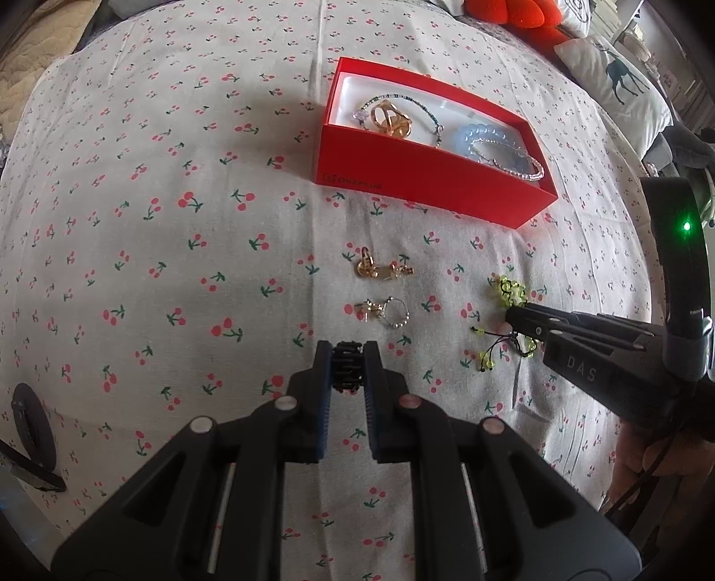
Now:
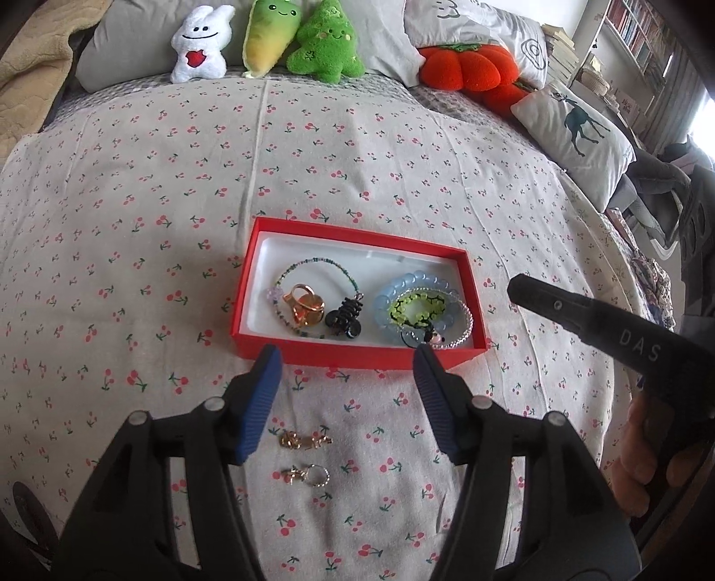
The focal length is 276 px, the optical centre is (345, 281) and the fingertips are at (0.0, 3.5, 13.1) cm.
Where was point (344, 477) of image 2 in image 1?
[425, 317]
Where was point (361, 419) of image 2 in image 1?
[442, 252]
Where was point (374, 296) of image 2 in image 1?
[453, 133]
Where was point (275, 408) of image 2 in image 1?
[350, 232]
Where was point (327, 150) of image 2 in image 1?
[389, 40]
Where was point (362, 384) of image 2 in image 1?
[441, 218]
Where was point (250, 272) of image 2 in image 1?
[335, 95]
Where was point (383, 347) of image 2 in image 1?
[472, 161]
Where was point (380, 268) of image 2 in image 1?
[453, 119]
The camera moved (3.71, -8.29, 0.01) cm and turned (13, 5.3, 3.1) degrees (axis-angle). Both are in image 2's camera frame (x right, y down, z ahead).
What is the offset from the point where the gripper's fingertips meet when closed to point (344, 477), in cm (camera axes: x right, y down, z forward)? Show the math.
Same point in image 1: (425, 317)
Lens distortion: too large to triangulate
Depth ≈ 16.0 cm
Right of the camera ≈ -0.1 cm
Down from the camera ≈ 14.0 cm
From the fingertips = (right, down, depth) - fingertips = (-0.1, 14.0, 16.0) - (0.0, 3.5, 13.1) = (-0.1, 10.5, 2.9) cm
Is that point where the fingertips would close? no
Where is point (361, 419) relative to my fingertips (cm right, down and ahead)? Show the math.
Same point in image 1: (442, 252)
Lens distortion: too large to triangulate
Depth ≈ 18.6 cm
Right of the camera ≈ 1.1 cm
Down from the camera ≈ 10.2 cm
From the fingertips = (right, down, depth) - fingertips = (1.1, 10.2, 18.6) - (0.0, 3.5, 13.1) = (1.1, 6.7, 5.5) cm
Is that point where the fingertips would close? no
